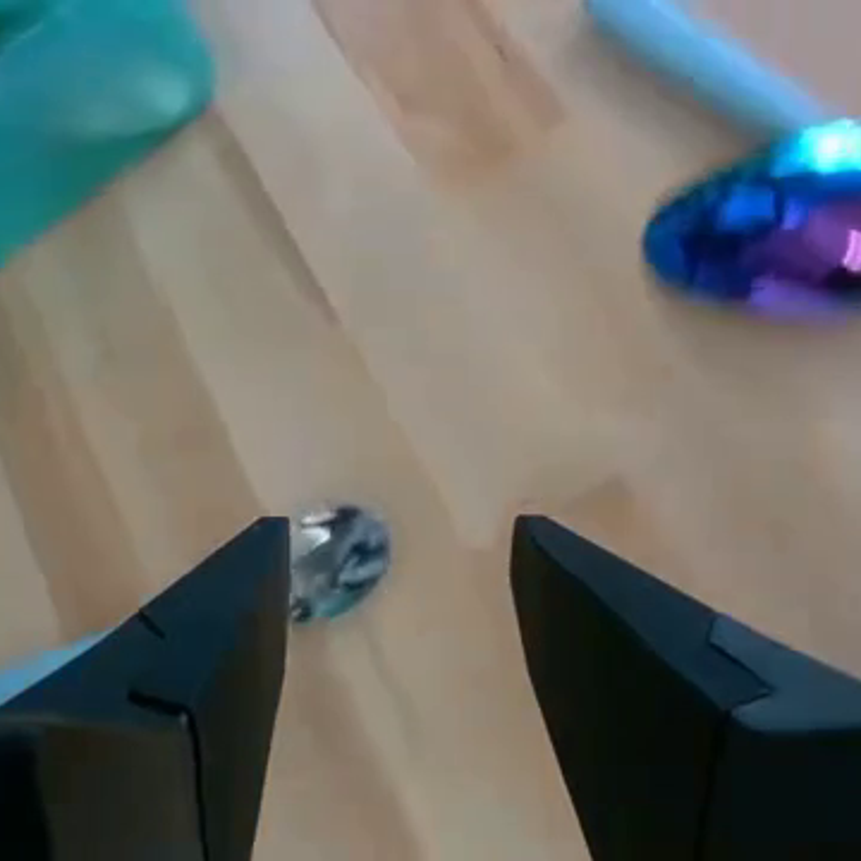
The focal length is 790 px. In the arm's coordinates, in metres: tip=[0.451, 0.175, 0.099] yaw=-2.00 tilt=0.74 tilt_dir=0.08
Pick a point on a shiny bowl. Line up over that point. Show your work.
Shiny bowl: at (338, 568)
Spot straight below the gripper: (544, 600)
Error right in the picture ~ -0.048 m
Error up in the picture ~ 0.009 m
Picture right, in the arm's axes = (cos(yaw), sin(yaw)) = (cos(-2.00), sin(-2.00)) = (-0.416, -0.909)
Picture up, in the arm's axes = (-sin(yaw), cos(yaw)) = (0.909, -0.416)
Move = error right * picture right + error up * picture up = -0.048 * (-0.416, -0.909) + 0.009 * (0.909, -0.416) = (0.028, 0.040) m
Target = tip + move = (0.451, 0.175) + (0.028, 0.040) = (0.479, 0.215) m
Length of the move = sqrt(0.028**2 + 0.040**2) = 0.049 m
Lined up to begin with (within 0.02 m)? 0.049 >= 0.02, so no
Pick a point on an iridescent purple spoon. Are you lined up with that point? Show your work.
Iridescent purple spoon: at (809, 233)
Spot straight below the gripper: (544, 600)
Error right in the picture ~ 0.066 m
Error up in the picture ~ 0.077 m
Picture right, in the arm's axes = (cos(yaw), sin(yaw)) = (cos(-2.00), sin(-2.00)) = (-0.416, -0.909)
Picture up, in the arm's axes = (-sin(yaw), cos(yaw)) = (0.909, -0.416)
Move = error right * picture right + error up * picture up = 0.066 * (-0.416, -0.909) + 0.077 * (0.909, -0.416) = (0.043, -0.092) m
Target = tip + move = (0.451, 0.175) + (0.043, -0.092) = (0.494, 0.083) m
Length of the move = sqrt(0.043**2 + (-0.092)**2) = 0.102 m
Lined up (within 0.02 m)? 0.102 >= 0.02, so no
